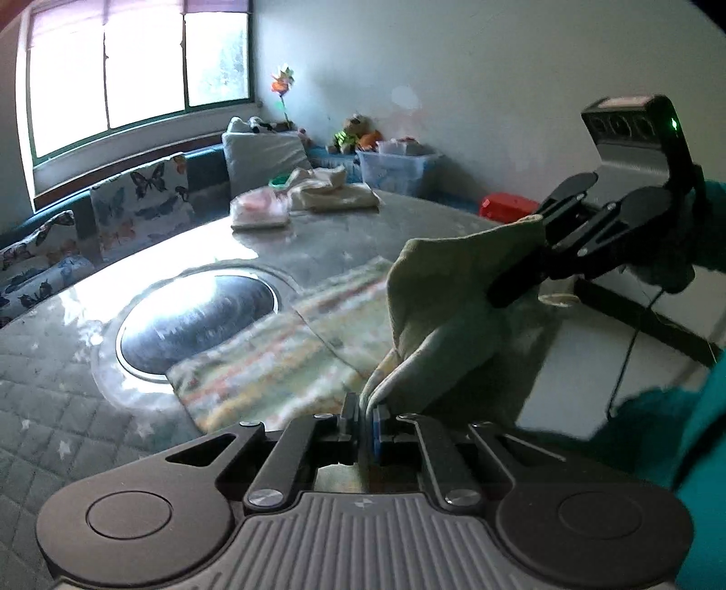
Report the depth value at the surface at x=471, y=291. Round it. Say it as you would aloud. Seventeen centimetres
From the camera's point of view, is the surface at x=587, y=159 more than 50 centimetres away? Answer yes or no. Yes
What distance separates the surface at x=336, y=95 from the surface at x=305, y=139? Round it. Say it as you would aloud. Forty-three centimetres
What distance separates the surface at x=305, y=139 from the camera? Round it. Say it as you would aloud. Two hundred thirty-one centimetres
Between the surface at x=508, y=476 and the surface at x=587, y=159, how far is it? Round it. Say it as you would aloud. One hundred seventy-eight centimetres
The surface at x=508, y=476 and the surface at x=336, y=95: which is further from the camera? The surface at x=336, y=95
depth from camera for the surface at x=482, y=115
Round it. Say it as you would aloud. One hundred fifty centimetres
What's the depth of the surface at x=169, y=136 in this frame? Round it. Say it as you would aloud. Two hundred four centimetres
